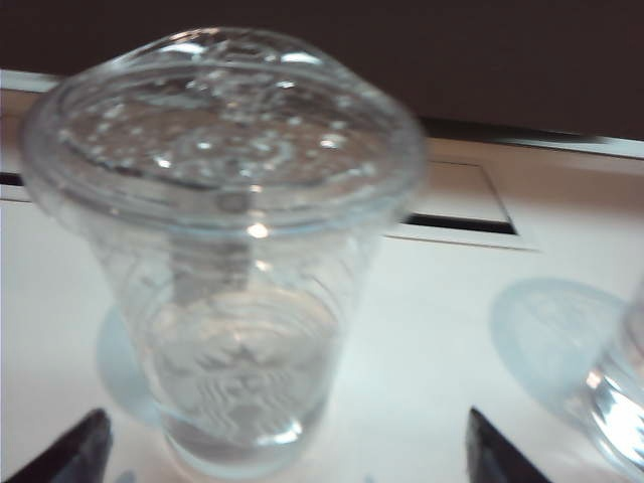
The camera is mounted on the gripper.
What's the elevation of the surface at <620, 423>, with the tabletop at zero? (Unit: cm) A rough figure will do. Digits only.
2
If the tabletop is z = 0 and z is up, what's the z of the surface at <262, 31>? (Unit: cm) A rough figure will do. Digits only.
7
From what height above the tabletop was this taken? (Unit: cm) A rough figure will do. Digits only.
17
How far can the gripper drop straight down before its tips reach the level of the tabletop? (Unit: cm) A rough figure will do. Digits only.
8
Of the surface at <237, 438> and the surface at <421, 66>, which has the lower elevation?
surface at <237, 438>
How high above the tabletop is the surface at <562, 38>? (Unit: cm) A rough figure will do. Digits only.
10
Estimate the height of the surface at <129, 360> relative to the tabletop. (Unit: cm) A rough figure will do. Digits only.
0
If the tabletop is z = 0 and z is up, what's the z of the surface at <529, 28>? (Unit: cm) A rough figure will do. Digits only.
10
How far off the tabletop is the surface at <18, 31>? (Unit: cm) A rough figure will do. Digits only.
6
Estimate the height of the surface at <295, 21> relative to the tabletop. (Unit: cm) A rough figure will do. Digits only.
8
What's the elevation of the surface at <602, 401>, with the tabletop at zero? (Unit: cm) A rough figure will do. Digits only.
2
